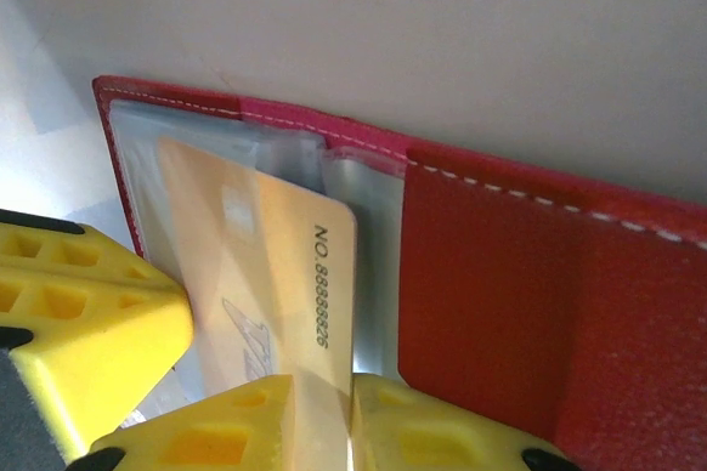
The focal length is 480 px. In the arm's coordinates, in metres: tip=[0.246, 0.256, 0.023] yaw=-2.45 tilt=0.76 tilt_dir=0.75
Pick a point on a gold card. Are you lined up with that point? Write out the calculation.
Gold card: pixel (265, 245)
Where the gripper would land if lowered straight down: (322, 397)
Offset right in the picture ≈ -0.015 m
Offset up in the picture ≈ 0.028 m
Picture right, in the arm's axes = (cos(yaw), sin(yaw)) = (cos(-2.45), sin(-2.45)) = (-0.770, -0.638)
Picture up, in the arm's axes = (-sin(yaw), cos(yaw)) = (0.638, -0.770)
Move = offset right * picture right + offset up * picture up = -0.015 * (-0.770, -0.638) + 0.028 * (0.638, -0.770) = (0.029, -0.012) m
Goal = tip + move = (0.246, 0.256) + (0.029, -0.012) = (0.275, 0.244) m
Distance to move = sqrt(0.029^2 + (-0.012)^2) = 0.031 m
Lined up (within 0.02 m)? 0.031 >= 0.02, so no
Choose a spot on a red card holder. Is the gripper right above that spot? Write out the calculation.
Red card holder: pixel (554, 287)
Where the gripper would land if lowered straight down: (322, 397)
Offset right in the picture ≈ 0.032 m
Offset up in the picture ≈ 0.041 m
Picture right, in the arm's axes = (cos(yaw), sin(yaw)) = (cos(-2.45), sin(-2.45)) = (-0.770, -0.638)
Picture up, in the arm's axes = (-sin(yaw), cos(yaw)) = (0.638, -0.770)
Move = offset right * picture right + offset up * picture up = 0.032 * (-0.770, -0.638) + 0.041 * (0.638, -0.770) = (0.002, -0.052) m
Goal = tip + move = (0.246, 0.256) + (0.002, -0.052) = (0.248, 0.204) m
Distance to move = sqrt(0.002^2 + (-0.052)^2) = 0.052 m
Lined up (within 0.02 m)? 0.052 >= 0.02, so no
